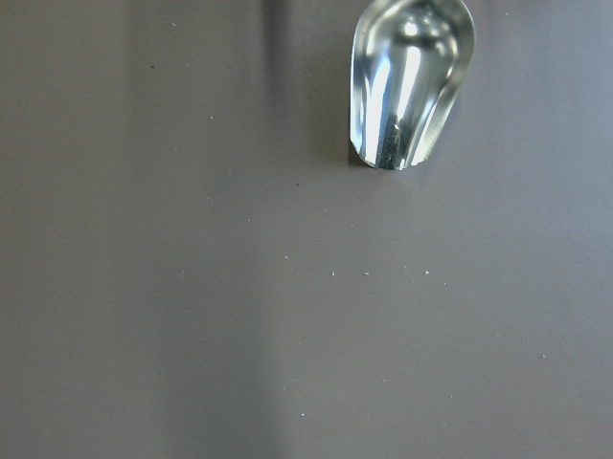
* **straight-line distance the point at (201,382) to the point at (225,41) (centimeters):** 30.0
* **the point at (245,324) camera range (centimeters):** 37.9
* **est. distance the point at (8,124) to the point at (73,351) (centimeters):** 20.8
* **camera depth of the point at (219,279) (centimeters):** 38.2
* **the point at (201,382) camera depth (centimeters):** 37.5
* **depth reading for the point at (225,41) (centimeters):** 39.7
